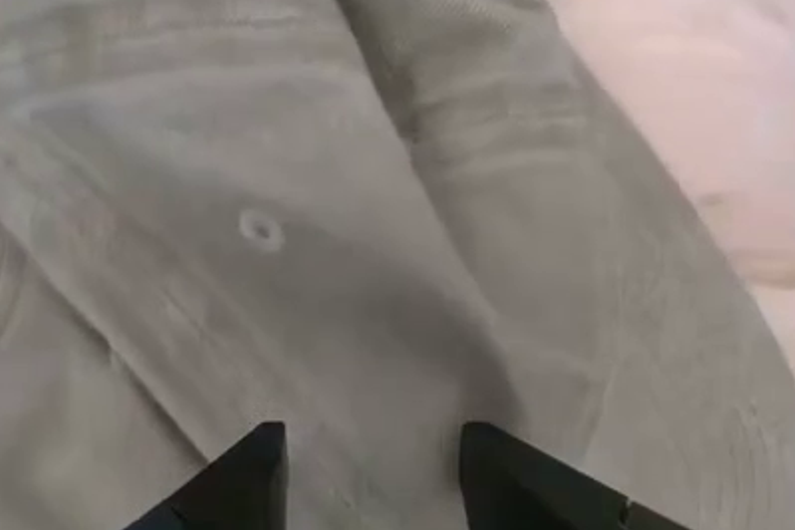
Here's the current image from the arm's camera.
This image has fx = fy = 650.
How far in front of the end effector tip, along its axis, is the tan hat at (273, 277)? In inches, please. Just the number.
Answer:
0.8
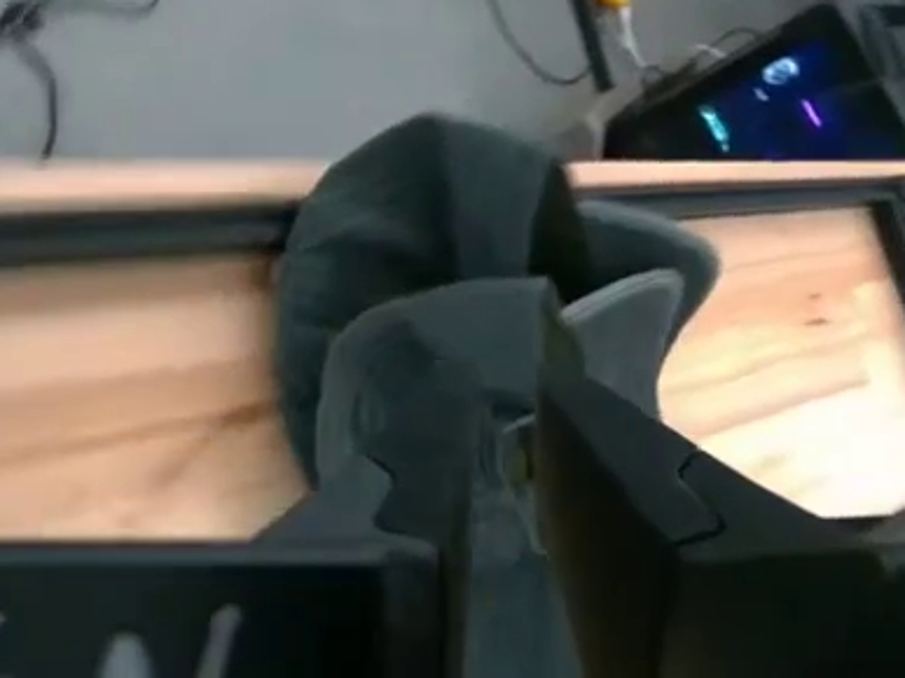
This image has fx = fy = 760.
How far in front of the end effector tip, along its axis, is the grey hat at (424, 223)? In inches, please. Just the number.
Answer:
7.8
